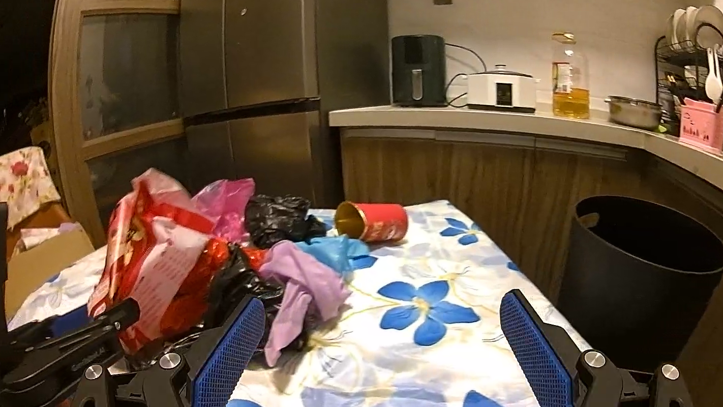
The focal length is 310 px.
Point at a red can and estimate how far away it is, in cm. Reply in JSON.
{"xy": [375, 223], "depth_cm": 38.5}
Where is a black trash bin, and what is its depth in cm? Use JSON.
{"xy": [641, 276], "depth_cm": 19.9}
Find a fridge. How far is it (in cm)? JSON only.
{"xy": [274, 41], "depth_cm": 81.4}
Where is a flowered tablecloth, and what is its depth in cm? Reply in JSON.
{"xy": [438, 377], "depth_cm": 20.3}
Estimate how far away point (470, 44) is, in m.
1.207
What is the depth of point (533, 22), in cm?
106.6
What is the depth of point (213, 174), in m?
1.113
